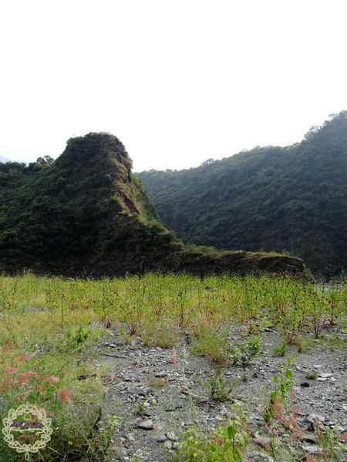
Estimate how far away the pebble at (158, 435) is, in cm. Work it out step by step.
Endpoints: (147, 436), (166, 436)
Real size ≈ 18.2 cm
Apparent size = 166 - 147 = 19 px
Focal length ≈ 290 px
Distance = focal length * real size / apparent size = 290 * 18.2 / 19 = 277.8 cm
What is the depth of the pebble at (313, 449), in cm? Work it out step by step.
Endpoints: (302, 448), (322, 449)
Real size ≈ 17.2 cm
Apparent size = sqrt((322 - 302)^2 + (449 - 448)^2) = 20 px
Distance = focal length * real size / apparent size = 290 * 17.2 / 20 = 249.4 cm
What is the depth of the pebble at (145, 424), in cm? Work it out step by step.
Endpoints: (137, 424), (153, 425)
Real size ≈ 17.1 cm
Apparent size = sqrt((153 - 137)^2 + (425 - 424)^2) = 16 px
Distance = focal length * real size / apparent size = 290 * 17.1 / 16 = 309.9 cm
